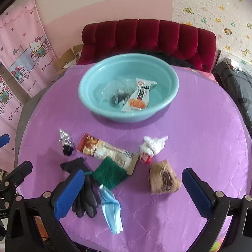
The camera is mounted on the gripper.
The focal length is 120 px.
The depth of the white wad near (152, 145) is 25.0 centimeters.
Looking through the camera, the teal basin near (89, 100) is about 28.4 centimeters away.
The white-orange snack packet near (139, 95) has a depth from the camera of 35.1 centimeters.
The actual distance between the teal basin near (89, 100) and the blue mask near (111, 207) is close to 25.4 centimeters.
